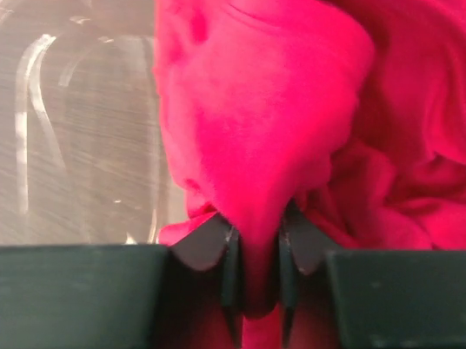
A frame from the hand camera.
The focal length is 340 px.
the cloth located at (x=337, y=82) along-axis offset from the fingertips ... 0.2 in.
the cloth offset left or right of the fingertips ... 1.0 in to the right.
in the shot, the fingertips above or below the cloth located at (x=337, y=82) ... Below.
